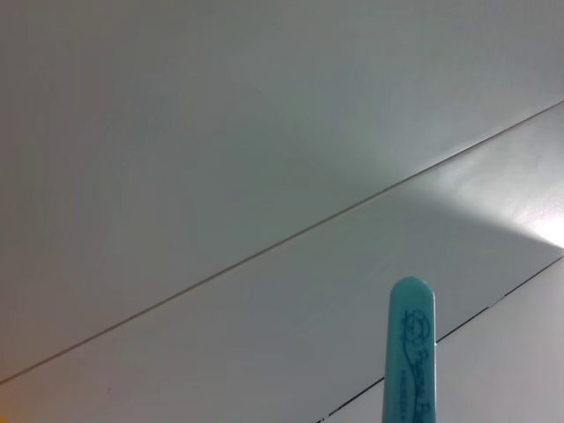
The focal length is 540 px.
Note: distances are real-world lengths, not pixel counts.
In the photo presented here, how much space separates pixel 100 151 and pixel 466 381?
0.704 m

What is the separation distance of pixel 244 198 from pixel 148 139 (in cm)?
11.8

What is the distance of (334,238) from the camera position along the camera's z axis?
0.601m

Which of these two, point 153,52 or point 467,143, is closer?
point 153,52

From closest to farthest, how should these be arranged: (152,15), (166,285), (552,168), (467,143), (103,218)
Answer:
(152,15)
(103,218)
(166,285)
(467,143)
(552,168)

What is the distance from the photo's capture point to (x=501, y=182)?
0.744 m

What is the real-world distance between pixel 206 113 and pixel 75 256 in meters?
0.154

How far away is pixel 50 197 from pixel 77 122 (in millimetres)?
60

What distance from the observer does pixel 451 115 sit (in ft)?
1.965

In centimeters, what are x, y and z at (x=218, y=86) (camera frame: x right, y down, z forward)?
(-4.4, -9.8, 41.5)

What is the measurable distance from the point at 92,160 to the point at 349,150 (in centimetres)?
25.4

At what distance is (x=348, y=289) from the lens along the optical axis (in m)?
0.674

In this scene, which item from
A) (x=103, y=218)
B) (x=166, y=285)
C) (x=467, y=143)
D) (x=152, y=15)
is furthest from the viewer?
(x=467, y=143)

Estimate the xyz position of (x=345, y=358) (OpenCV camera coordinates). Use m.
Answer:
(0.098, 0.204, 0.761)

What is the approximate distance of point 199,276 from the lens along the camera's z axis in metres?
0.514

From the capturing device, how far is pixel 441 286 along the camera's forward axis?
81.2 centimetres

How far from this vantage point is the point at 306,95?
0.468m

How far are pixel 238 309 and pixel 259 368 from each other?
0.401 ft

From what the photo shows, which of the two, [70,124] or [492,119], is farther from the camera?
[492,119]

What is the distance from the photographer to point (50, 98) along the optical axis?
1.154 feet

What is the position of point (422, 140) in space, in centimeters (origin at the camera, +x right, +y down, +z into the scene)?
(16.2, -8.1, 59.5)

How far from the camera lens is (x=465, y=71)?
22.46 inches

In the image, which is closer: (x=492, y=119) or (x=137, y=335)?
(x=137, y=335)
